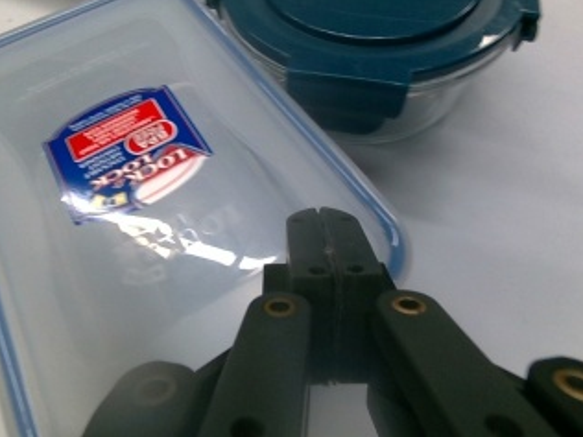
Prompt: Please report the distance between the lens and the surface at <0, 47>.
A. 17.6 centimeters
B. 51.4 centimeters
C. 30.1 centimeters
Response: A

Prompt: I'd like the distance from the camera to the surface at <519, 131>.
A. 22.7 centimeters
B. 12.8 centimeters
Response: A

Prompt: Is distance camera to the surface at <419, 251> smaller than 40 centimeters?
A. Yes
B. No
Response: A

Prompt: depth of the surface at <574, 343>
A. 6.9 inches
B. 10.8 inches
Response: A

